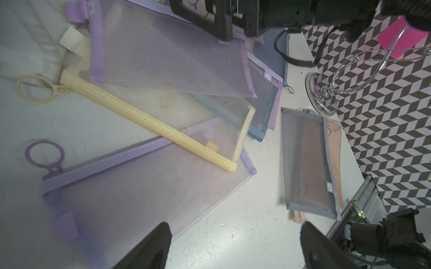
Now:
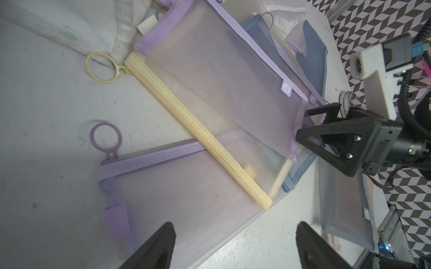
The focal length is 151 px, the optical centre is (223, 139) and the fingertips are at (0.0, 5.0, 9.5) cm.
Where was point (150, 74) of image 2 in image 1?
[89, 86]
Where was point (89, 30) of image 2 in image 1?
[14, 55]
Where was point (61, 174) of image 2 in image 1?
[1, 194]
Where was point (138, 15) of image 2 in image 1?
[56, 33]
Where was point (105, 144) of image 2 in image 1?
[46, 160]
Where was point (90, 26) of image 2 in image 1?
[15, 51]
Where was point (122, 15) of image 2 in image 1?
[39, 37]
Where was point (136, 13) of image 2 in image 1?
[53, 33]
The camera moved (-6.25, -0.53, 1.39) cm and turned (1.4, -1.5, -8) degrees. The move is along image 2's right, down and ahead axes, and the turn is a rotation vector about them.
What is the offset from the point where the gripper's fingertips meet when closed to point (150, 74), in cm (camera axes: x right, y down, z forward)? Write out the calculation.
Same point in image 1: (89, 86)
Lens distortion: small
Corrected for the turn = (89, 86) rotated by (-1.4, 1.5, 8) degrees = (105, 74)
Parallax in x = 105 - 150 = -45 px
Pixels from centre = 105 - 223 = -118 px
Depth = (focal length * move right - pixels from centre * move ahead) / parallax = (151 * (-6.25) - (-118) * 1.39) / (-45) = (-943.75 - (-164.02)) / (-45) = -779.73 / (-45) = 17.3 cm
Right of the camera ~ -8.4 cm
Down from the camera ~ -7.1 cm
From the fingertips = (right, down, depth) - fingertips = (-8.4, -7.1, 17.3) - (0.0, 5.0, 9.5) = (-8.4, -12.1, 7.8) cm
Would closing now pinch that exact spot? no
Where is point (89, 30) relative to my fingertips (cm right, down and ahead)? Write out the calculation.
Same point in image 1: (14, 55)
Lens distortion: small
Corrected for the turn = (14, 55) rotated by (-1.4, 1.5, 8) degrees = (41, 36)
Parallax in x = 41 - 89 = -48 px
Pixels from centre = 41 - 223 = -182 px
Depth = (focal length * move right - pixels from centre * move ahead) / parallax = (151 * (-6.25) - (-182) * 1.39) / (-48) = (-943.75 - (-252.98)) / (-48) = -690.77 / (-48) = 14.4 cm
Right of the camera ~ -12.8 cm
Down from the camera ~ -9.8 cm
From the fingertips = (right, down, depth) - fingertips = (-12.8, -9.8, 14.4) - (0.0, 5.0, 9.5) = (-12.8, -14.8, 4.9) cm
Would closing now pinch that exact spot? no
